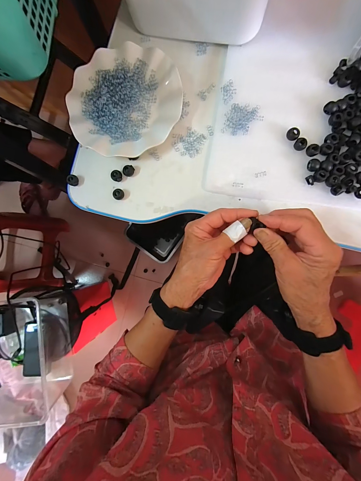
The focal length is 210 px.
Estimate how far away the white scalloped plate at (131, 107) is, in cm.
34.0
